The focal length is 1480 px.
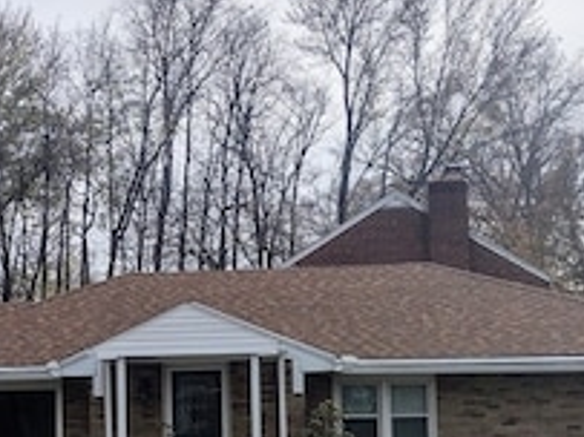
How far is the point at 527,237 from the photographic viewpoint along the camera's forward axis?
43062mm

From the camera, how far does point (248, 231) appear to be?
4265 centimetres

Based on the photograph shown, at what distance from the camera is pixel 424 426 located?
22687 millimetres

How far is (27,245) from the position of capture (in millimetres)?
42707

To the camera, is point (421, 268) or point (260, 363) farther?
point (421, 268)

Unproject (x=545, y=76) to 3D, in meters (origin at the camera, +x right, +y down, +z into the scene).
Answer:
(7.22, -4.14, 44.05)

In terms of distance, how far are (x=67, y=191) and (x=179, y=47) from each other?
204 inches

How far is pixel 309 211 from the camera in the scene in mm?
42675

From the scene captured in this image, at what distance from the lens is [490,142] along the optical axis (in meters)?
42.9

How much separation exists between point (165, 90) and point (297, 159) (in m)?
4.25

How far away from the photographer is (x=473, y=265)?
33.3 m

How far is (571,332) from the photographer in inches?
908

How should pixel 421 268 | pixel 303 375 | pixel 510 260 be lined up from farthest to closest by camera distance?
pixel 510 260, pixel 421 268, pixel 303 375

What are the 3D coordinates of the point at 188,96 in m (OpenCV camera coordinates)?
(-2.91, -3.44, 41.67)

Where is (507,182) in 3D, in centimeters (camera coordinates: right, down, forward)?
(613, -106, 4394)

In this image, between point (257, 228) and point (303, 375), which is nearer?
point (303, 375)

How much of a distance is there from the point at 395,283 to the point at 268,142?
652 inches

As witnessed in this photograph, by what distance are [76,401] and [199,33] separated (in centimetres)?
2093

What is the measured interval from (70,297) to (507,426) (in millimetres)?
8270

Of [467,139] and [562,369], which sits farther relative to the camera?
[467,139]

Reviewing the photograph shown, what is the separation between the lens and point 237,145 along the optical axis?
4221 cm

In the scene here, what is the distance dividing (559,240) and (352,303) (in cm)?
2122

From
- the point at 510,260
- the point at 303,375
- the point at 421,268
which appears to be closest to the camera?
the point at 303,375
